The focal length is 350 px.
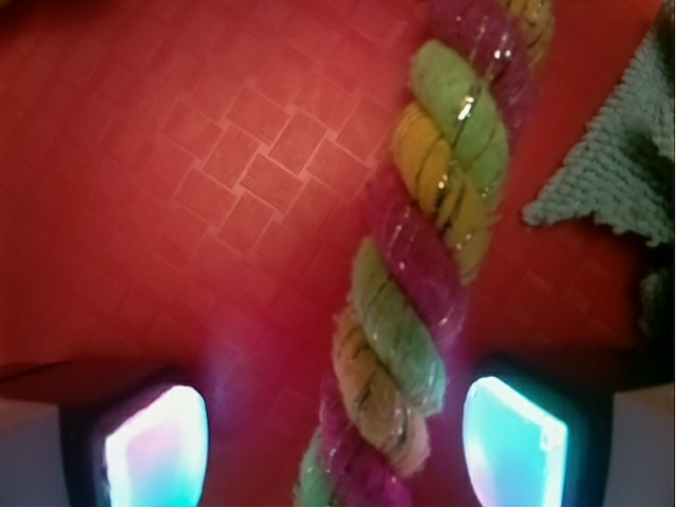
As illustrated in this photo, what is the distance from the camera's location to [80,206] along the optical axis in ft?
0.201

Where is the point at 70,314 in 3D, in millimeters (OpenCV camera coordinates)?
(-47, 10, 62)

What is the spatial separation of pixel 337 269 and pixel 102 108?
0.051m

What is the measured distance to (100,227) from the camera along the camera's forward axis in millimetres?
61

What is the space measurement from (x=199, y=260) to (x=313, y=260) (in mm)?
20

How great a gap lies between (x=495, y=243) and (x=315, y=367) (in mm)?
38

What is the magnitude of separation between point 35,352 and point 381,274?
0.067 meters

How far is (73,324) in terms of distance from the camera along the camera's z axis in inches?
2.46

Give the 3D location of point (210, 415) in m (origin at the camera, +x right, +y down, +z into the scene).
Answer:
(-0.020, 0.029, 0.063)

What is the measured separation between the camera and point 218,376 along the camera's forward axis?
62 millimetres

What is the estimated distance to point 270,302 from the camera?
61mm

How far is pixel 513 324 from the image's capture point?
60 millimetres

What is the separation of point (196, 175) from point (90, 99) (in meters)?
0.025

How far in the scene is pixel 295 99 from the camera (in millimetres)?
59

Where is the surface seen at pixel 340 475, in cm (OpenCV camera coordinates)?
(0.3, 3.1, 4.9)

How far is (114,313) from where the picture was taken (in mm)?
62

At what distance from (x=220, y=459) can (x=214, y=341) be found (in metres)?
0.023

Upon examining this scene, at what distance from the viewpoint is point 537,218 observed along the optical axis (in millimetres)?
57
